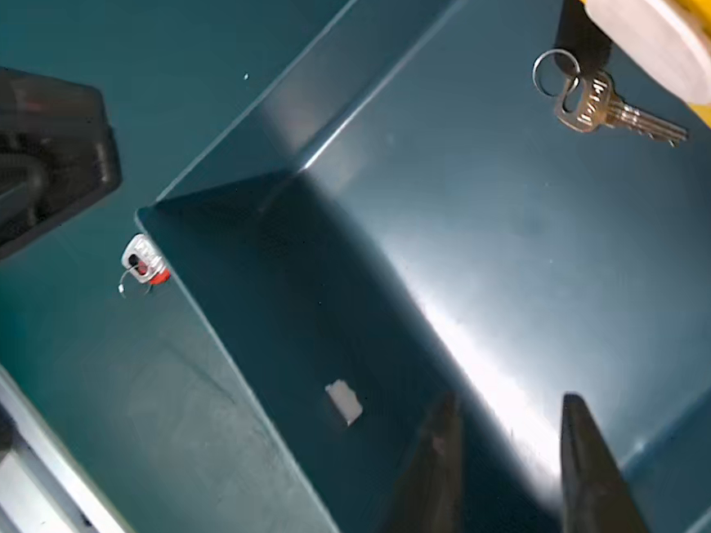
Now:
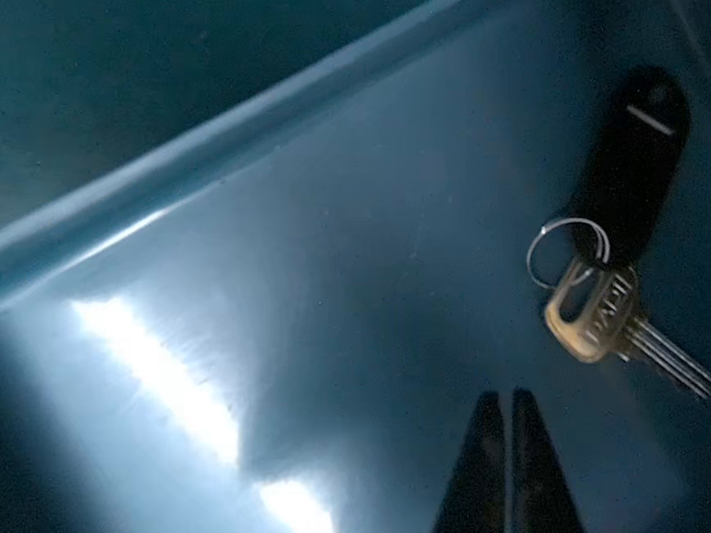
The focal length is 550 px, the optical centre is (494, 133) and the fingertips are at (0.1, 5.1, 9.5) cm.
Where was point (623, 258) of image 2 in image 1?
[592, 67]
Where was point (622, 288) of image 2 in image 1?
[599, 87]
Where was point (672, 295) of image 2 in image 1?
[631, 84]
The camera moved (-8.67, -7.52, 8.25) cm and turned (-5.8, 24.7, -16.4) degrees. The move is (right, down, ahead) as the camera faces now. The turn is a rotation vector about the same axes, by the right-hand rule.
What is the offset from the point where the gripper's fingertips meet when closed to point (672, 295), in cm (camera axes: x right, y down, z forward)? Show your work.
Same point in image 1: (631, 84)
Lens distortion: small
With the camera's turn undone = (631, 84) rotated by (5.8, -24.7, 16.4) degrees = (410, 35)
Parallax in x = 410 − 672 = -262 px
Pixels from centre = 410 − 494 = -84 px
Depth = (focal length × move right − pixels from centre × move ahead) ÷ parallax = (550 × (-8.67) − (-84) × 8.25) ÷ (-262) = (-4768.5 − (-693)) ÷ (-262) = -4075.5 ÷ (-262) = 15.6 cm
Right of the camera ≈ 5.0 cm
Down from the camera ≈ 4.3 cm
Offset = (right, down, depth) − fingertips = (5.0, 4.3, 15.6) − (0.1, 5.1, 9.5) = (4.9, -0.8, 6.1) cm
Is that point where the fingertips would close? no
